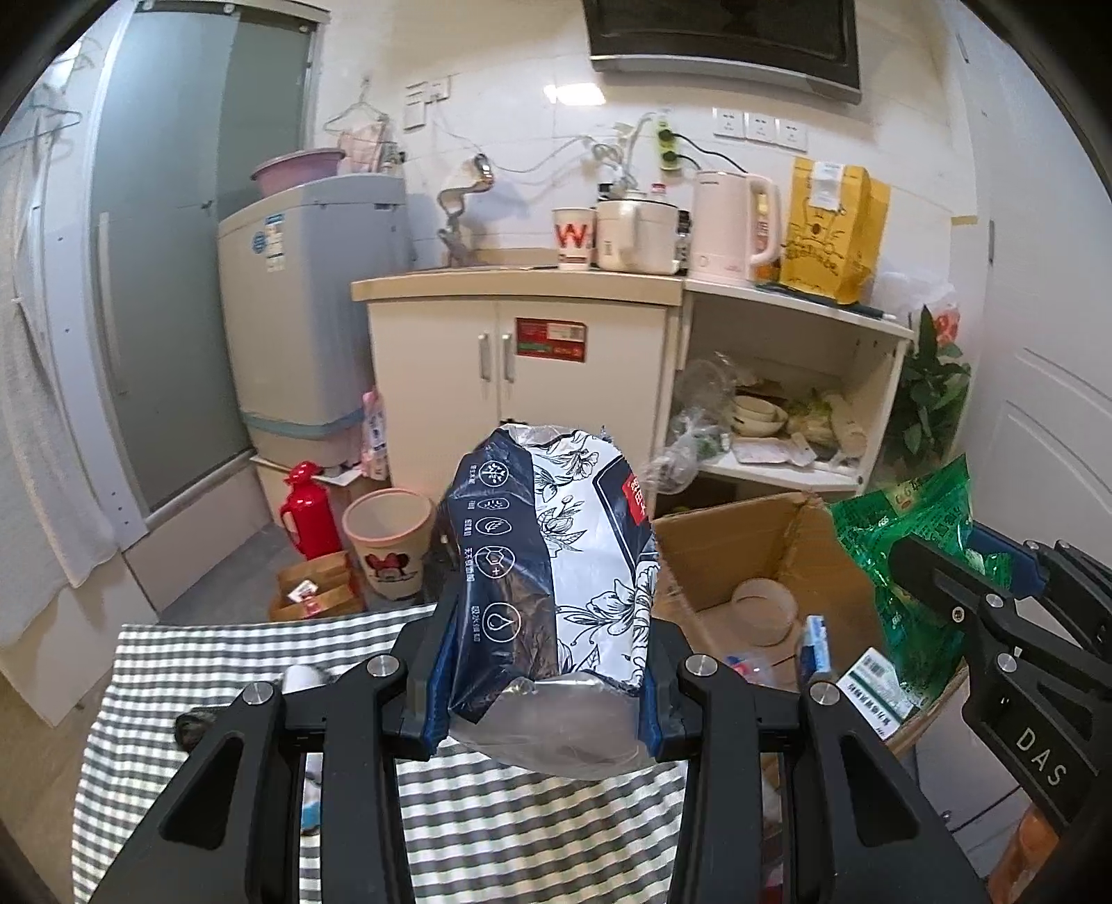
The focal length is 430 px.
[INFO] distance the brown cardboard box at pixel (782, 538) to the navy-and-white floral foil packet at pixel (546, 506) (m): 0.42
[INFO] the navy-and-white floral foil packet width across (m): 0.05
